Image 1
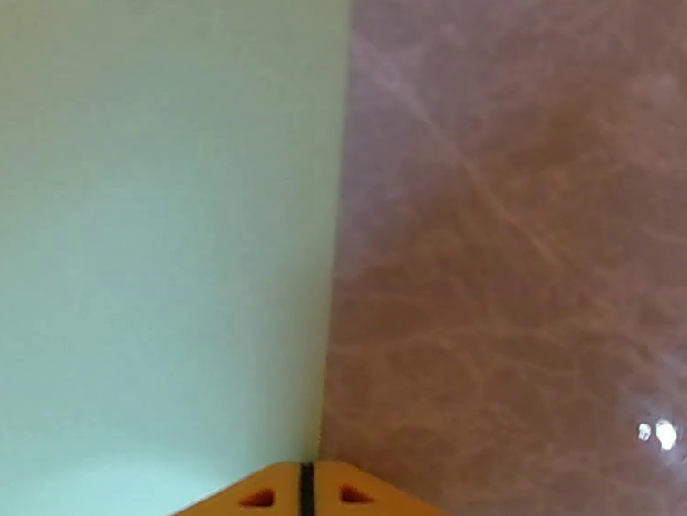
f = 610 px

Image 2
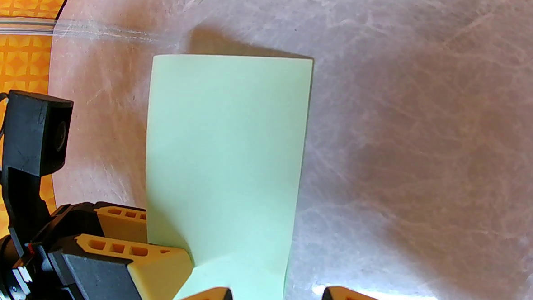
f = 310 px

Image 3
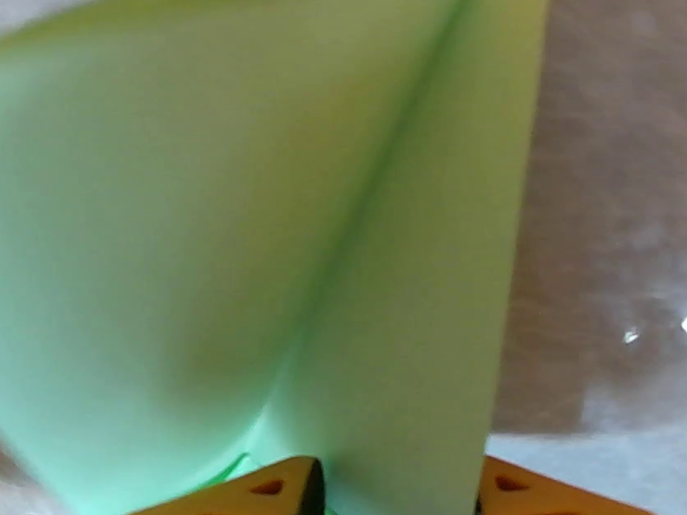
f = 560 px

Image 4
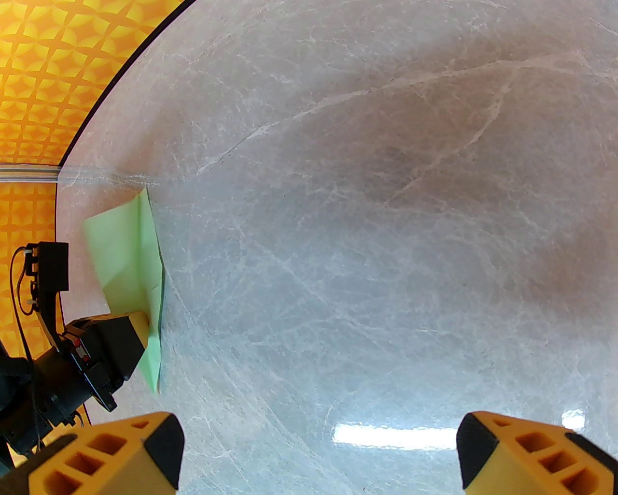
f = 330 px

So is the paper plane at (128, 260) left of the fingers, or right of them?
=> left
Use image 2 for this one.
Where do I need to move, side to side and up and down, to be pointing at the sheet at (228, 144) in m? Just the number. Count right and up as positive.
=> -0.023, 0.018
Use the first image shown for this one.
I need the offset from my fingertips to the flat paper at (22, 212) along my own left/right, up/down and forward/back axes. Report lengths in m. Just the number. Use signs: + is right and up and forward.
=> -0.051, 0.032, 0.028
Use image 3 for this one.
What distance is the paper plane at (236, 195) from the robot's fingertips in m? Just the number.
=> 0.054
